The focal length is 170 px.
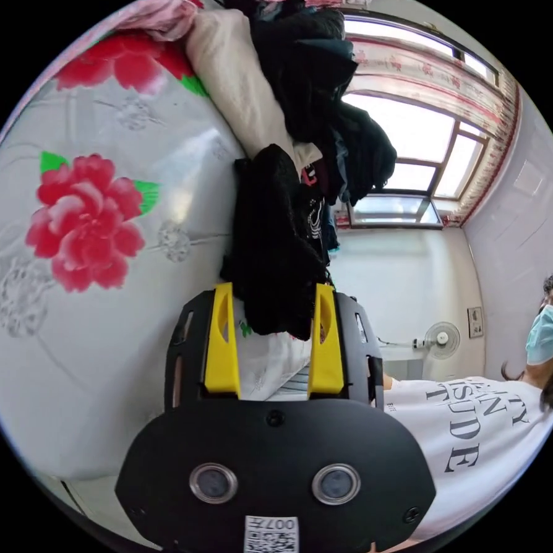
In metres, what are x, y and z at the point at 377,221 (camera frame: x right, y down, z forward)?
(1.472, -0.826, 2.244)

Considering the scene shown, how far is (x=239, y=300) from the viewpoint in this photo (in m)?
0.24

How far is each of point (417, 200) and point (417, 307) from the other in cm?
163.9

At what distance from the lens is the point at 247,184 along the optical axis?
0.22 m

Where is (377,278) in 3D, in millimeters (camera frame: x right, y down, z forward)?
(1387, 19, 2155)

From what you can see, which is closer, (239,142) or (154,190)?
(154,190)

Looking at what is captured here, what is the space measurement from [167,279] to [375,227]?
8.638 ft

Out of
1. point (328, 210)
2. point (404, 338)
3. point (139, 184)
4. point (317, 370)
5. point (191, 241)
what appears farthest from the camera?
point (404, 338)

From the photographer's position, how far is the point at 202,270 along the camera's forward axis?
174 millimetres

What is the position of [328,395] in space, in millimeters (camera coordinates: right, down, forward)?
(21, 48, 58)

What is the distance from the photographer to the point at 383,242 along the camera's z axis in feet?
7.35

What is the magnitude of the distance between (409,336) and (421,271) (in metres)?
0.91

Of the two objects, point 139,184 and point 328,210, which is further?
point 328,210

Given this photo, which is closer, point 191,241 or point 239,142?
point 191,241

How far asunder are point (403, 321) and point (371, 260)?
0.96 metres

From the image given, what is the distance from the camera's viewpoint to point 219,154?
7.76 inches

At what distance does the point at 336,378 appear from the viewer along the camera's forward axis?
0.204ft

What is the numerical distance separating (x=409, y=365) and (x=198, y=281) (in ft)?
8.59

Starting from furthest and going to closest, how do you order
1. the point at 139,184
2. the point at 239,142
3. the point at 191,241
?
the point at 239,142
the point at 191,241
the point at 139,184

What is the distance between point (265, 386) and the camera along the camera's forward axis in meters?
0.30

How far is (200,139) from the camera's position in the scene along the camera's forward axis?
0.521ft

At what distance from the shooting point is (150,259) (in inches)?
4.51

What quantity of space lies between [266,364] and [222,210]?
0.28 m
